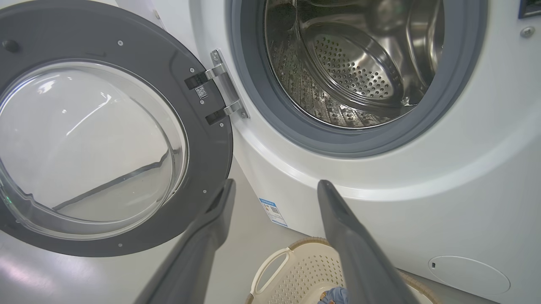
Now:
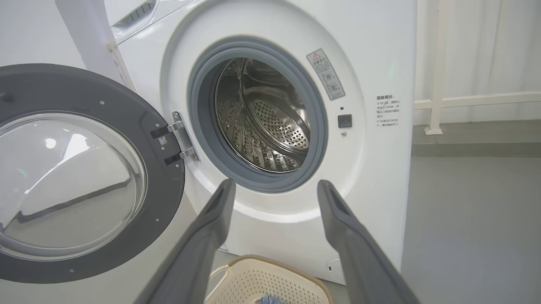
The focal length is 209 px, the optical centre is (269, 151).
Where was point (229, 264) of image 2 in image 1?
[290, 247]
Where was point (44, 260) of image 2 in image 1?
[88, 233]
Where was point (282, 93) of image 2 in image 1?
[357, 18]
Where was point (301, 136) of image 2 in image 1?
[381, 80]
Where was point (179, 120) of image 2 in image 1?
[219, 62]
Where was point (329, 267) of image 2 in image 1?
[433, 264]
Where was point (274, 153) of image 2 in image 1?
[342, 107]
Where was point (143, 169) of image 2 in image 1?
[181, 129]
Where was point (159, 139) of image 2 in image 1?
[197, 90]
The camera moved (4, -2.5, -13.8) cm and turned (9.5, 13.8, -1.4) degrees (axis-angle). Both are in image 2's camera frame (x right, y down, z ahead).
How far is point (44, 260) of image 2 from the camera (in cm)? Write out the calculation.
In image 1: (88, 233)
Lens distortion: too large to triangulate
Depth by eye ≈ 38.5 cm
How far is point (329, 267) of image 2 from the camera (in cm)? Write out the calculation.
In image 1: (433, 264)
Lens distortion: too large to triangulate
Depth by eye ≈ 50.0 cm
